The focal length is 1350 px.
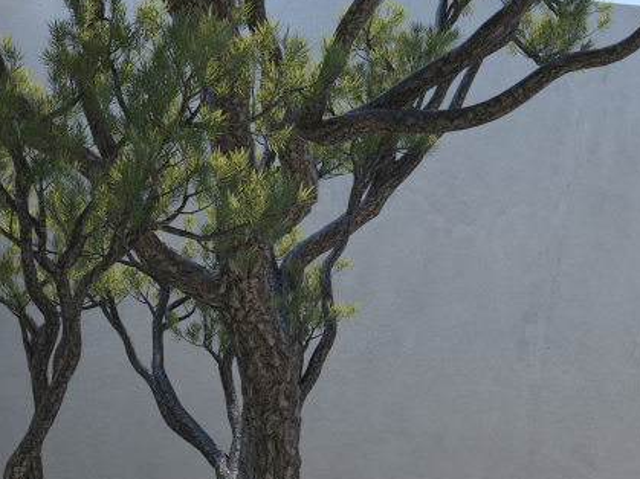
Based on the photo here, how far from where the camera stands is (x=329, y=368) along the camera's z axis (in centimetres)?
554

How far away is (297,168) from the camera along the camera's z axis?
7.86ft

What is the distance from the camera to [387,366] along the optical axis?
18.1 feet

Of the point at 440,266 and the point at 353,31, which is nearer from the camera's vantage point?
the point at 353,31

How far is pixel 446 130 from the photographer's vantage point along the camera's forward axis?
198 cm

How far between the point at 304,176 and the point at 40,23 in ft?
11.8

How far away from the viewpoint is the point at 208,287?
8.76 feet

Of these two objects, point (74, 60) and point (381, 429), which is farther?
point (381, 429)

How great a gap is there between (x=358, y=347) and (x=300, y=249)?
2594 mm

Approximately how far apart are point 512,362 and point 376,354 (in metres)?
0.54

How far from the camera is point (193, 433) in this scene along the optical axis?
3055 mm

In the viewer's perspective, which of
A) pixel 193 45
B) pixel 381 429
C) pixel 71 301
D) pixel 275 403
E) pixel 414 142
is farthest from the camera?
pixel 381 429

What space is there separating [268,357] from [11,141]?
82cm

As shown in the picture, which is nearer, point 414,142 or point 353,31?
point 353,31

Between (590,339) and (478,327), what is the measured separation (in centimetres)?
44

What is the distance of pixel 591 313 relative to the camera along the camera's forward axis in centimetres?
551

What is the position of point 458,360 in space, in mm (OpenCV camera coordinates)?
(559, 493, 5520)

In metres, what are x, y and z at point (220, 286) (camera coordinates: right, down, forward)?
(-0.20, 0.09, 2.67)

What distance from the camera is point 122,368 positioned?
220 inches

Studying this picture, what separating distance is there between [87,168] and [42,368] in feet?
1.47

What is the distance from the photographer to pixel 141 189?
1.91m

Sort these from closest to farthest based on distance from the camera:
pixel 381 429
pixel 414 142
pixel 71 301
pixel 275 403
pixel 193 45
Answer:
pixel 193 45, pixel 71 301, pixel 275 403, pixel 414 142, pixel 381 429

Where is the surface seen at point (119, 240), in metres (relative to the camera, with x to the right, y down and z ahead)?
(-0.29, 0.00, 1.96)
